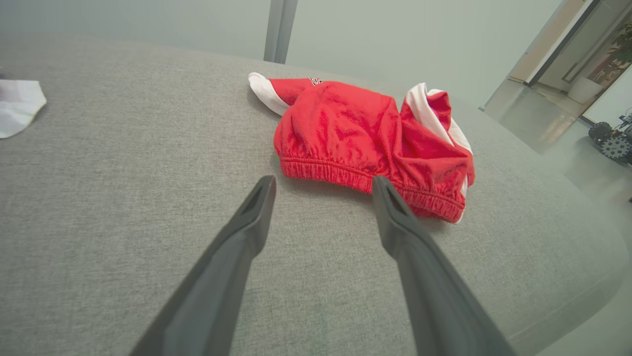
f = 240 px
Report the depth value at the spot at pixel column 83, row 261. Give it in cm. Digits only. Answer: 13.0
Distance of the spot at pixel column 413, row 277 from the lens, in cm? Digits only. Answer: 7.2
what's the real distance the garment at column 355, row 128 to the spot at pixel column 243, row 240
Give it in cm. Digits only. Answer: 16.7
how far away is the garment at column 355, row 128 from the camera in this shot
Give it in cm. Digits only. Answer: 22.0
Which one is deeper in the image, the spot at pixel column 166, row 229 or the spot at pixel column 258, row 39? Answer: spot at pixel column 258, row 39
How far does the spot at pixel column 243, row 240 lie from the point of view of this shot, in cm? Digits only. Answer: 7.7
Guess how far the spot at pixel column 258, row 123 is from the lens. Give it in cm. Digits only. Answer: 25.6
Estimate how far the spot at pixel column 83, row 261 lies from the spot at pixel column 166, row 229 in the physical scene. Give it in cm. Digits only. Answer: 4.4
